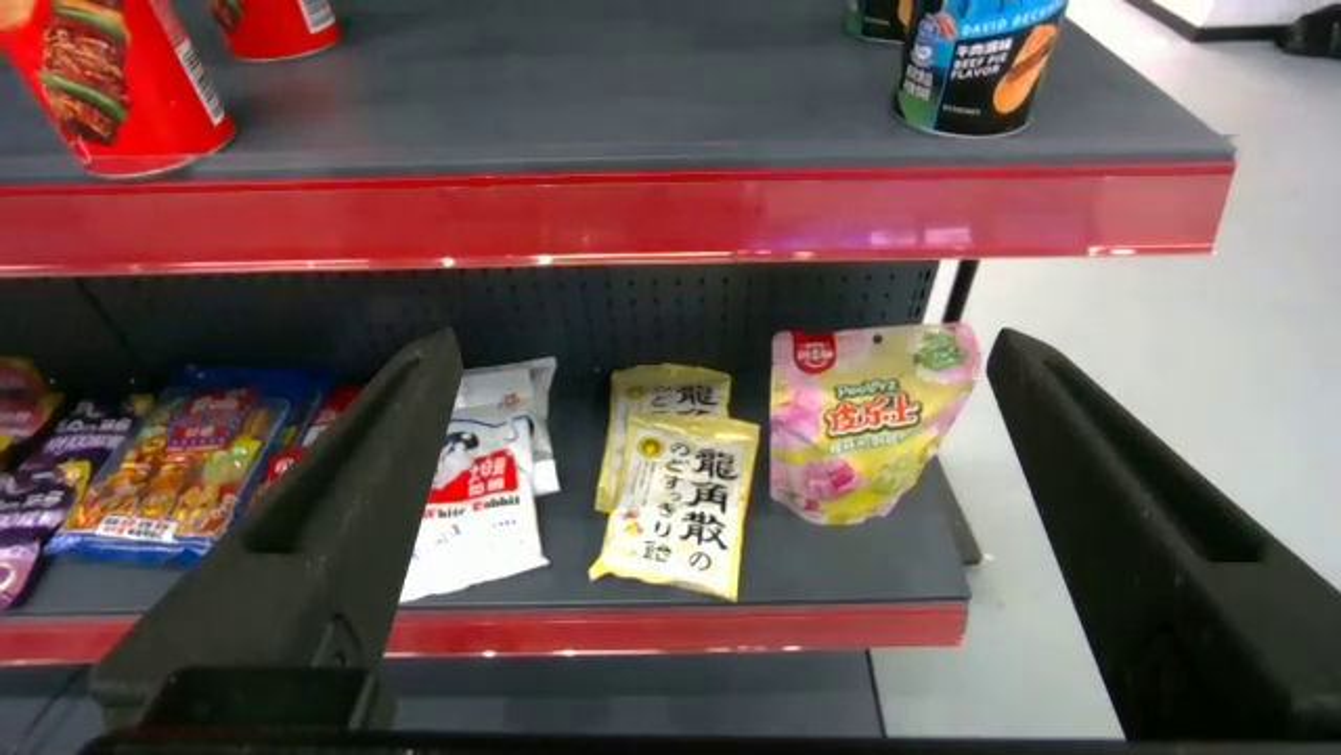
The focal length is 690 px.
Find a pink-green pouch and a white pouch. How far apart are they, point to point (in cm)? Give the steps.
Pink-green pouch: at (870, 420), depth ≈ 58.5 cm
White pouch: at (476, 493), depth ≈ 64.9 cm
Offset across the image ≈ 35.9 cm
Depth offset = 64.9 - 58.5 = 6.4 cm
Distance = sqrt(offset across the image^2 + depth offset^2) = sqrt(35.9^2 + 6.4^2) = 36.5 cm
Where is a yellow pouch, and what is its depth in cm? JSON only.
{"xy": [679, 504], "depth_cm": 65.1}
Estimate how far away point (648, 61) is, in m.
0.396
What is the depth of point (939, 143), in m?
0.308
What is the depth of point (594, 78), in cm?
37.9
